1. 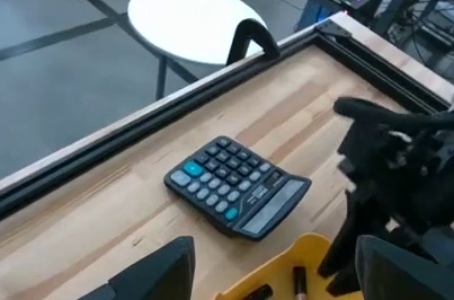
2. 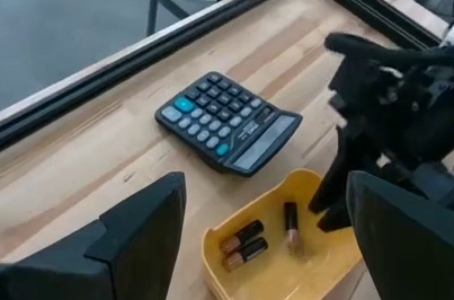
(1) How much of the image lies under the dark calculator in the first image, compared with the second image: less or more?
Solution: less
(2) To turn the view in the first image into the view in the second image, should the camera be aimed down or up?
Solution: down
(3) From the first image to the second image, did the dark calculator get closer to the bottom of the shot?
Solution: no
